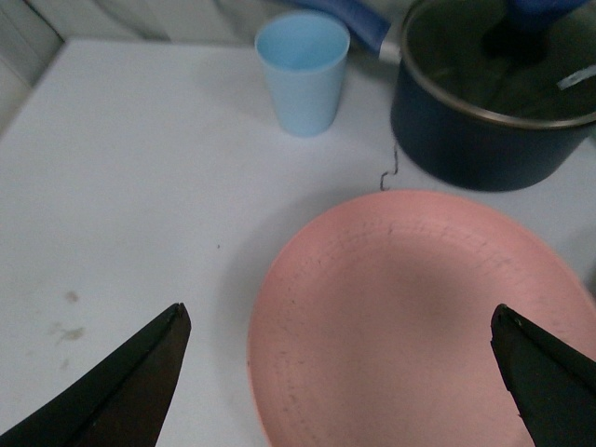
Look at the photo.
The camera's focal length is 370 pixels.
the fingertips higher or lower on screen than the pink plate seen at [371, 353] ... higher
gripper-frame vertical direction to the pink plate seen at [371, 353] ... down
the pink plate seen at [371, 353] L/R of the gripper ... right
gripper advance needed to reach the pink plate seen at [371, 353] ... 10.0 centimetres
